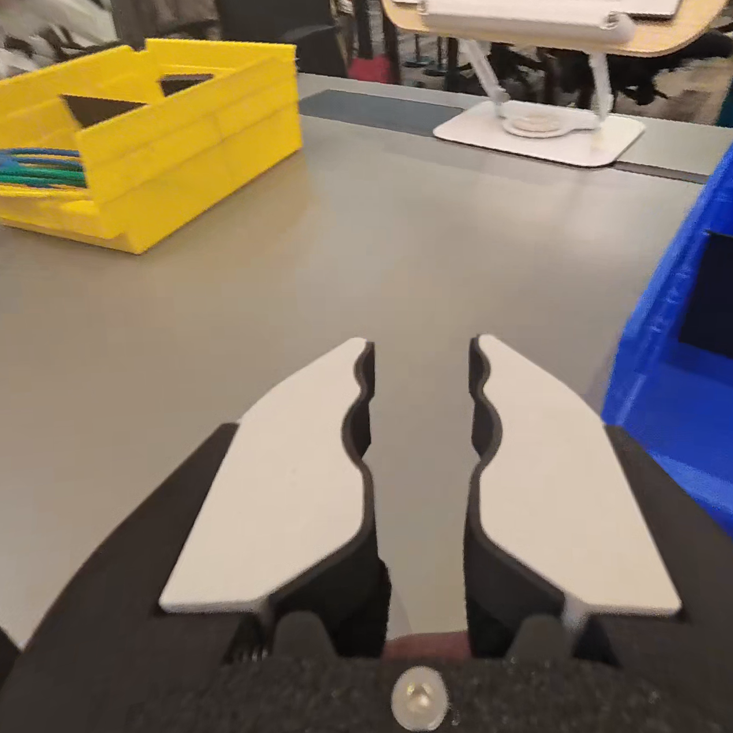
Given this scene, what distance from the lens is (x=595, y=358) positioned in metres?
0.279

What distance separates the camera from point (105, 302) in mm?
392

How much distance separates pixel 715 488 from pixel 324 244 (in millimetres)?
348

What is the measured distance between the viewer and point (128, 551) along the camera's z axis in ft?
0.239

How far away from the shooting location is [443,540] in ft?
0.691

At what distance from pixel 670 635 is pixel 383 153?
58.6 centimetres

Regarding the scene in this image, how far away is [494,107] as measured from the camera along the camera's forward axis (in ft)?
2.087

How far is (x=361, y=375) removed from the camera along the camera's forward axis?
0.112 meters

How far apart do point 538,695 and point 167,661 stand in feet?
0.142

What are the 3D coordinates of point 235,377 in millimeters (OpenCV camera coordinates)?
(-80, 7, 310)

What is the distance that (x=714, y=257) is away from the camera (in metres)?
0.231

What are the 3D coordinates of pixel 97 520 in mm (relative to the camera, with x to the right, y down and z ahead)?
(-130, 77, 248)

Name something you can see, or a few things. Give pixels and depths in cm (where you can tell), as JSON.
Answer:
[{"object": "cords", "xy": [33, 171]}, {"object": "yellow bin", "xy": [159, 164], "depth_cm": 42.4}, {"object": "grey table", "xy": [291, 279], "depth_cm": 38.6}]

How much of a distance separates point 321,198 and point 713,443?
0.409m

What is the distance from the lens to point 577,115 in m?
0.571
